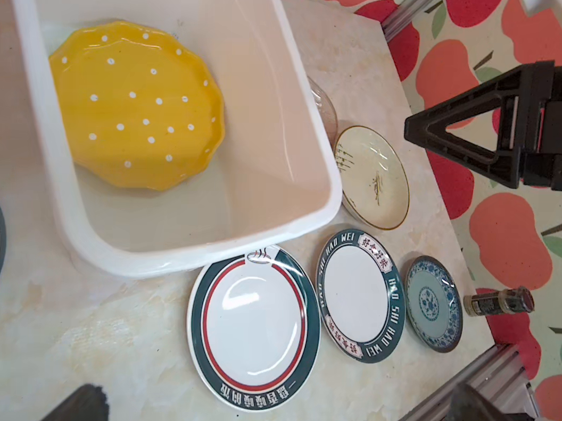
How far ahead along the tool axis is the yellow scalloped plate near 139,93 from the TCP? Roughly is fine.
37 cm
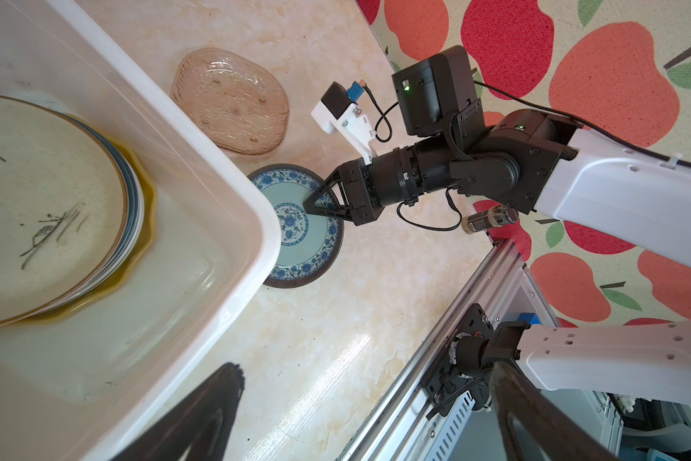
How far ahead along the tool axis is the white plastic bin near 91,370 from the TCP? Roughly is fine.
11 cm
